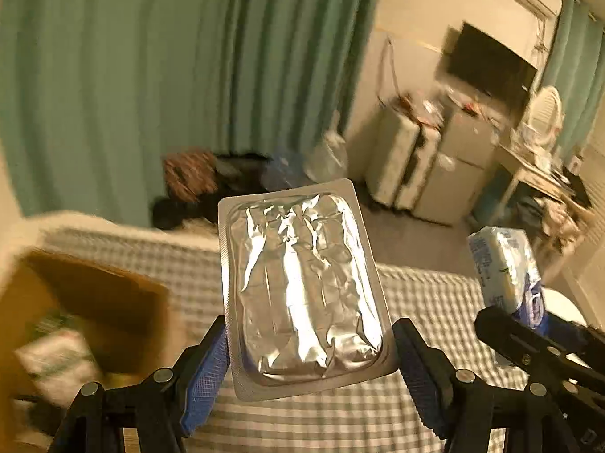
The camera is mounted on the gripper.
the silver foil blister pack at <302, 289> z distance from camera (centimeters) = 11
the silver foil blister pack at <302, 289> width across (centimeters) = 7
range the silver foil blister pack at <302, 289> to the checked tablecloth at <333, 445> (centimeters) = 27
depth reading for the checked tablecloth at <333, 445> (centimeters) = 27
